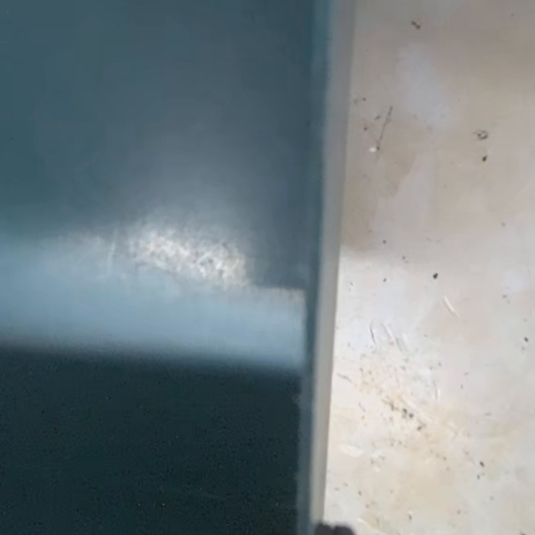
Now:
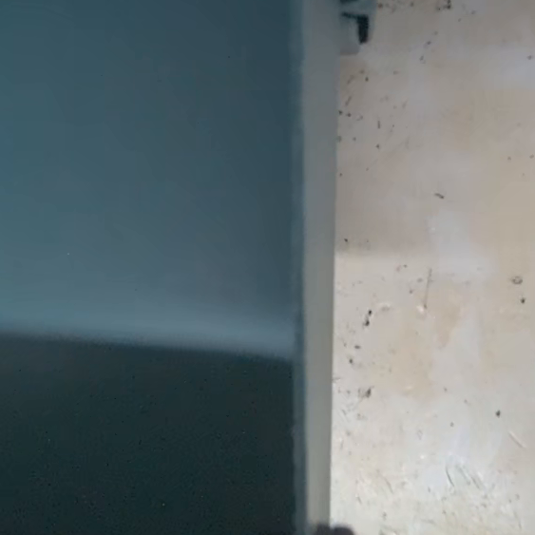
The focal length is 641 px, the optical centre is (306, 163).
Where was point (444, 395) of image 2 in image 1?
[380, 247]
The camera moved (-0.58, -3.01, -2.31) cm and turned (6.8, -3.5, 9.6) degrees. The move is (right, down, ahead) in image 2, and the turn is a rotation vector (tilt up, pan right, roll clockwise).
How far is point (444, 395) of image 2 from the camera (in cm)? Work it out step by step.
In image 1: (380, 247)
Lens distortion: small, but non-square pixels can throw off triangulation
Estimated depth ≈ 21.1 cm
